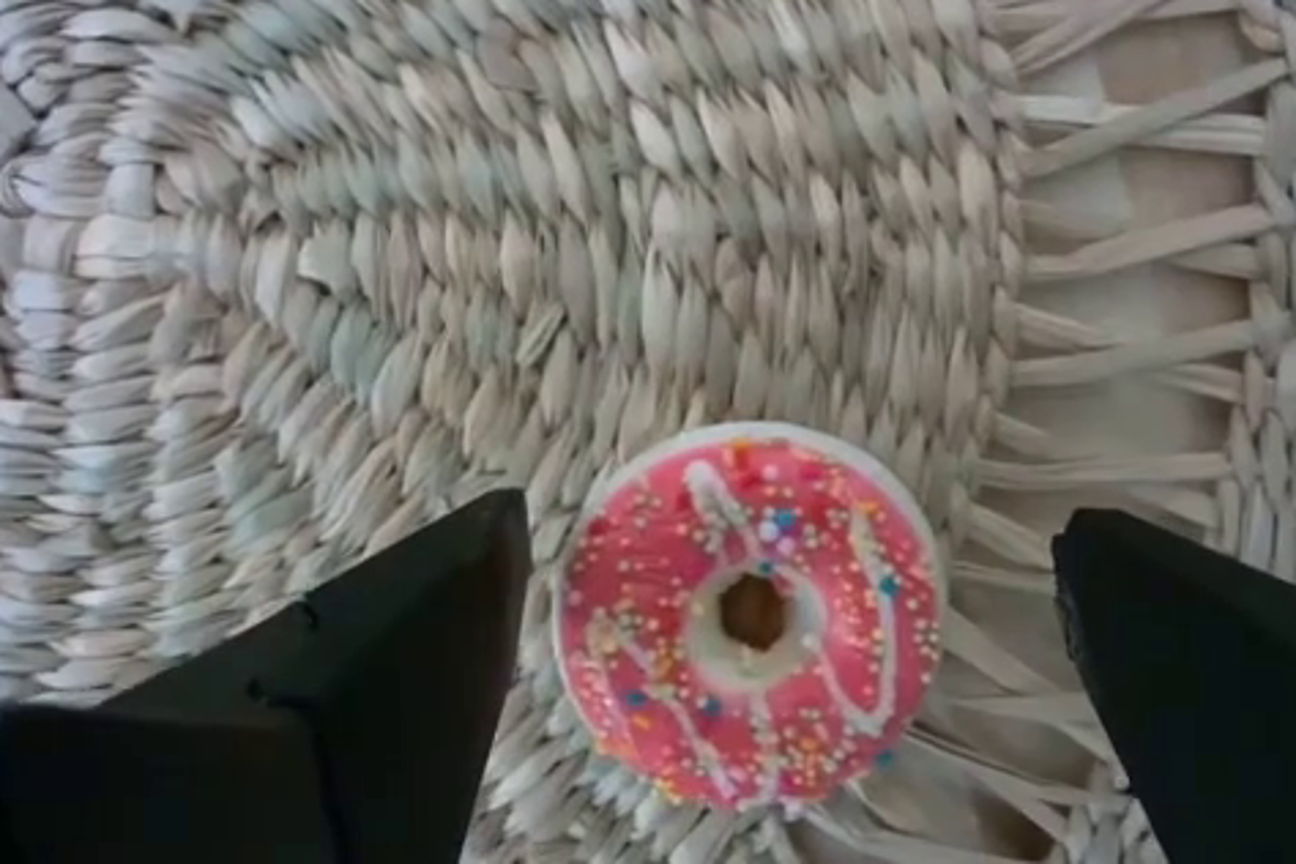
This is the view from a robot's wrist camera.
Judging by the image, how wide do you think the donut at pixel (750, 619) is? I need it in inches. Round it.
2

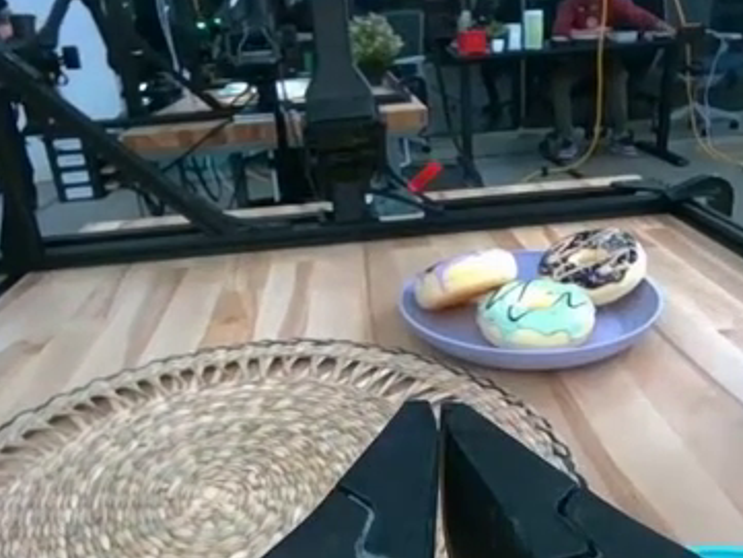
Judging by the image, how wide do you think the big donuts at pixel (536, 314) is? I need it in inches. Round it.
3

